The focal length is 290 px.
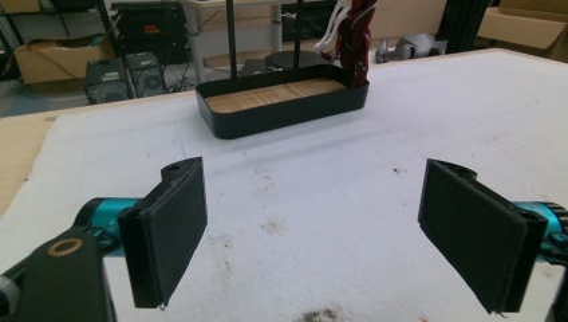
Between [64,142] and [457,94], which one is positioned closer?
[64,142]

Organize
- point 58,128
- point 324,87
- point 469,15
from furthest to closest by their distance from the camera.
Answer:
point 469,15 > point 324,87 > point 58,128

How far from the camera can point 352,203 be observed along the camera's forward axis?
0.742 feet

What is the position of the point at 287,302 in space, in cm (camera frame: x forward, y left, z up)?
(16.1, -0.2, -7.8)

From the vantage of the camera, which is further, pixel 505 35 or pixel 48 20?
pixel 48 20

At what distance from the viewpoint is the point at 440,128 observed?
326 millimetres

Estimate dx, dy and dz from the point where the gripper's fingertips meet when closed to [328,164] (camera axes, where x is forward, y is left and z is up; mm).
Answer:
(154, -31, 4)

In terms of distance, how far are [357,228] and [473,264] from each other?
12.9cm

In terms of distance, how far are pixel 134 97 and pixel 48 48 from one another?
3.564 ft

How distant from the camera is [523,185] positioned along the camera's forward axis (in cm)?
24.4

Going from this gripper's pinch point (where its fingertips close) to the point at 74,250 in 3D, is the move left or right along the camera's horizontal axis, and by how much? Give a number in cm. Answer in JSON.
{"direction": "left", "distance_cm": 5.2}

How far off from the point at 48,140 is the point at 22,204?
0.103 metres

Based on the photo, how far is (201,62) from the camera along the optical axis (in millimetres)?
1731

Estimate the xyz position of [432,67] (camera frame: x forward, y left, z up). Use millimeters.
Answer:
(507, -259, 163)

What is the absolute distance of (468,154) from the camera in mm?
282

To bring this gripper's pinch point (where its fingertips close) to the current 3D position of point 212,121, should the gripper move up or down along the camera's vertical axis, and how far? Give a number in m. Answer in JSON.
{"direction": "up", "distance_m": 0.048}

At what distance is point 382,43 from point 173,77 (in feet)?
6.184

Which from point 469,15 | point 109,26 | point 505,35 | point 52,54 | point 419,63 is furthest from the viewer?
point 109,26

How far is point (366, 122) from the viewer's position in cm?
33.5

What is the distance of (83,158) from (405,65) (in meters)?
0.501

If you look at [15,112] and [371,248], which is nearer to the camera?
[371,248]

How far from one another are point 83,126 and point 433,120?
401 mm

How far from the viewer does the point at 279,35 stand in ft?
6.329

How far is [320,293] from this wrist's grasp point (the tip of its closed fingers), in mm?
87

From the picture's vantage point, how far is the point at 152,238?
0.067 metres

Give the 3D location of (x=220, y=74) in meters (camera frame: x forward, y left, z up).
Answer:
(2.380, 0.522, 0.709)

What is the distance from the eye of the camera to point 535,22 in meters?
1.562
